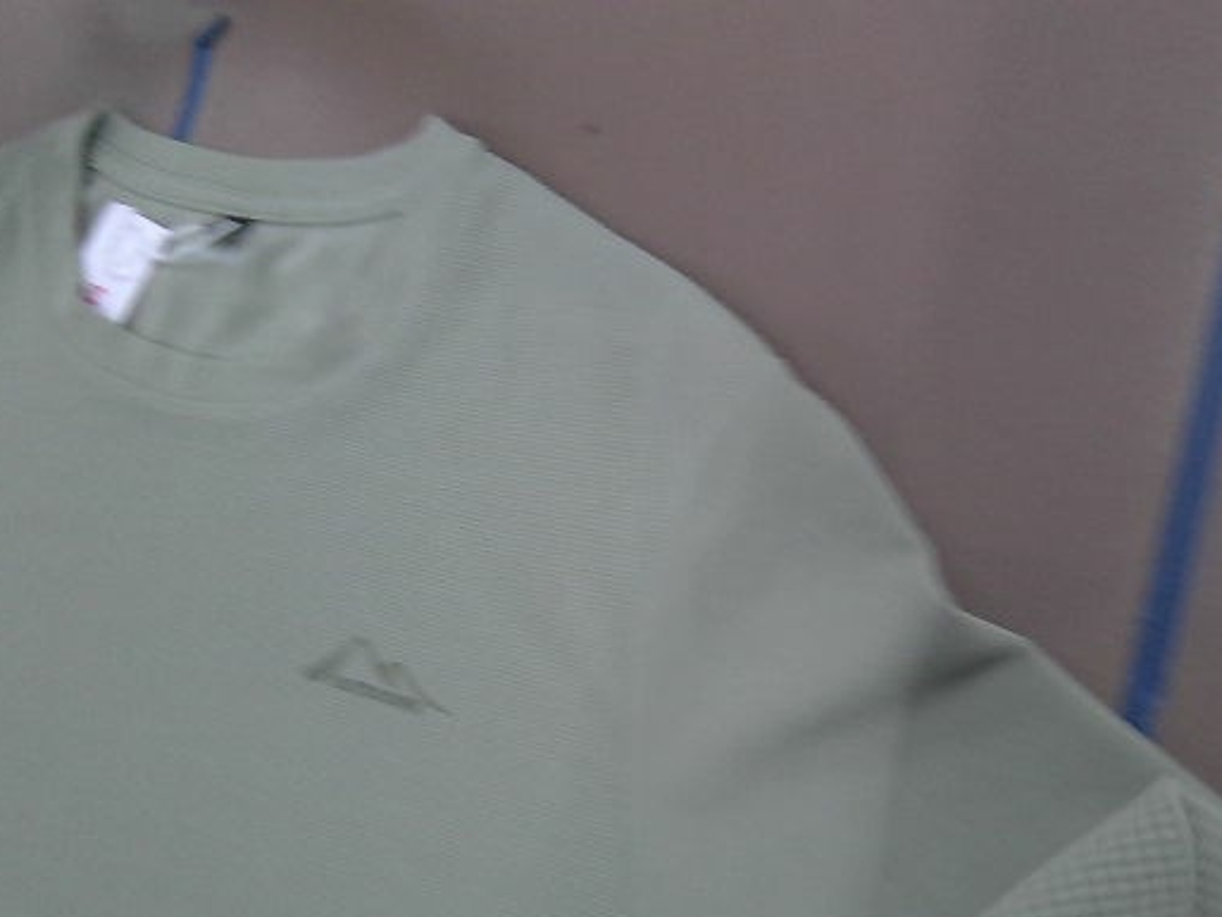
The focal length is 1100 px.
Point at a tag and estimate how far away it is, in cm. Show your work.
Pixel: (122, 244)
Edges: (94, 306), (140, 215)
Apparent span = √((140 − 94)² + (306 − 215)²) = 102 px
Actual span ≈ 4.3 cm
Distance from the camera = focal length × actual span ÷ apparent span = 1100 × 4.3 ÷ 102 = 46.4 cm
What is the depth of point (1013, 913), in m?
0.217
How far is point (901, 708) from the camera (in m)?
0.326
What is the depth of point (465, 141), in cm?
41.6
